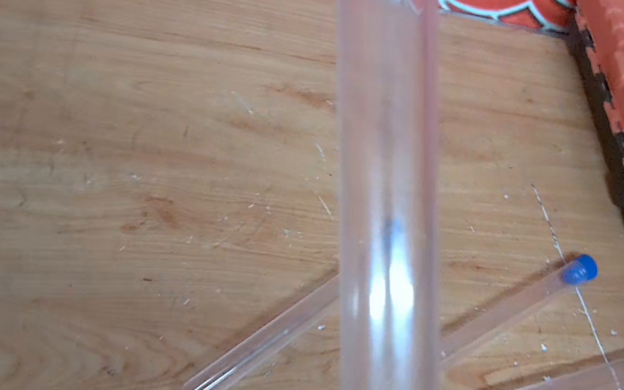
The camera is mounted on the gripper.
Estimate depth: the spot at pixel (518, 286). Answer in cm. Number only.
29.6

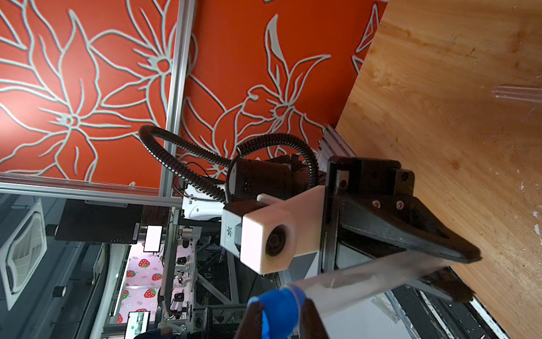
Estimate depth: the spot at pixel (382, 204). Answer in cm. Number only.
17.4

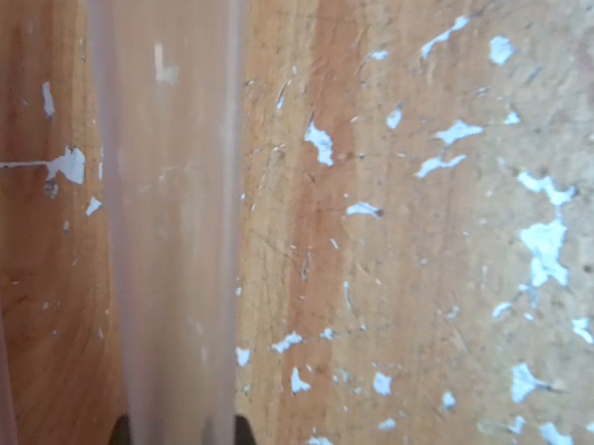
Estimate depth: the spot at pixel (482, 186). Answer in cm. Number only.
13.3

